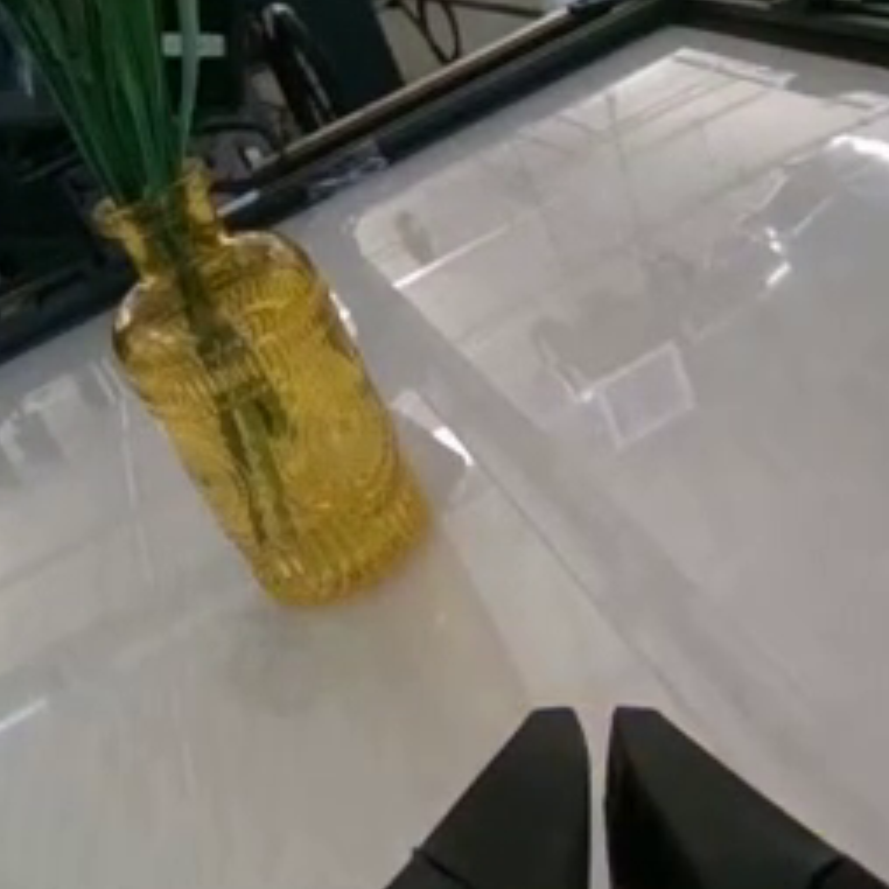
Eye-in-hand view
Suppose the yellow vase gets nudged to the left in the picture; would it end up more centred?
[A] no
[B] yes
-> A
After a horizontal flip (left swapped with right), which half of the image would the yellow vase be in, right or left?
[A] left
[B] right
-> B
